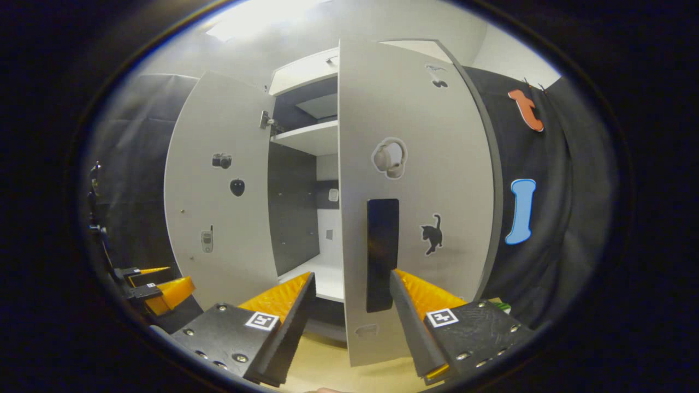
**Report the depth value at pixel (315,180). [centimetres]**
66.4 centimetres

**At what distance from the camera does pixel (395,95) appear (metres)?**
0.204 metres

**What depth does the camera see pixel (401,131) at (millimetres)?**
207 millimetres

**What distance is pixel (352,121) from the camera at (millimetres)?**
195 millimetres

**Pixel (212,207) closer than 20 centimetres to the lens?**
No

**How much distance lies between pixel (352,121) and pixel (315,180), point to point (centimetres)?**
48.9 centimetres

